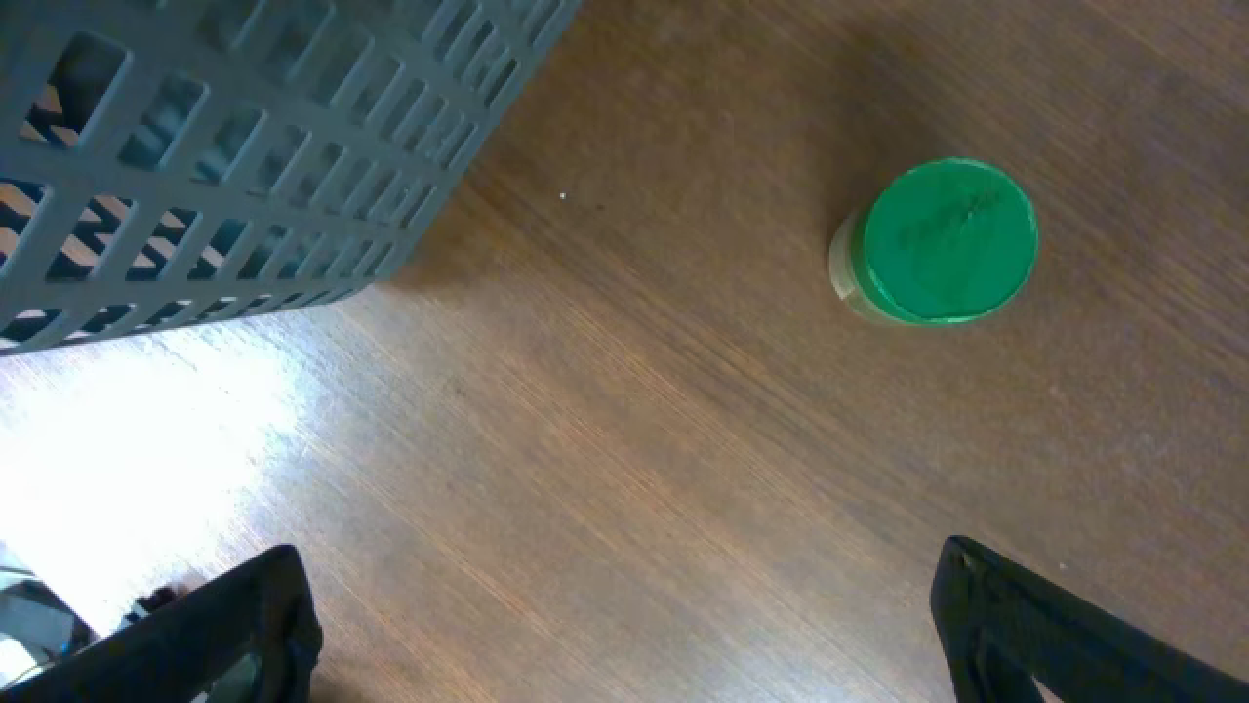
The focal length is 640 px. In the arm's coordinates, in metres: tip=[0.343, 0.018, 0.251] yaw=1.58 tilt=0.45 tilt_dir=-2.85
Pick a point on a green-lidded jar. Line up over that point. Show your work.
Green-lidded jar: pixel (929, 254)
Where the gripper would land: (690, 404)
Error right in the image: about 0.099 m
Error up in the image: about 0.071 m
Image right, in the arm's axes = (cos(yaw), sin(yaw)) = (cos(1.58), sin(1.58)) = (-0.009, 1.000)
Image up, in the arm's axes = (-sin(yaw), cos(yaw)) = (-1.000, -0.009)
Move = error right * image right + error up * image up = 0.099 * (-0.009, 1.000) + 0.071 * (-1.000, -0.009) = (-0.072, 0.098) m
Target = tip + move = (0.343, 0.018) + (-0.072, 0.098) = (0.271, 0.116) m
Length of the move = sqrt((-0.072)^2 + 0.098^2) = 0.122 m
Already lined up (within 0.02 m)? 0.122 >= 0.02, so no
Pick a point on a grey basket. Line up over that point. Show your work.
Grey basket: pixel (244, 135)
Where the gripper would land: (690, 404)
Error right in the image: about -0.121 m
Error up in the image: about 0.094 m
Image right, in the arm's axes = (cos(yaw), sin(yaw)) = (cos(1.58), sin(1.58)) = (-0.009, 1.000)
Image up, in the arm's axes = (-sin(yaw), cos(yaw)) = (-1.000, -0.009)
Move = error right * image right + error up * image up = -0.121 * (-0.009, 1.000) + 0.094 * (-1.000, -0.009) = (-0.093, -0.122) m
Target = tip + move = (0.343, 0.018) + (-0.093, -0.122) = (0.250, -0.104) m
Length of the move = sqrt((-0.093)^2 + (-0.122)^2) = 0.153 m
Already lined up (within 0.02 m)? 0.153 >= 0.02, so no
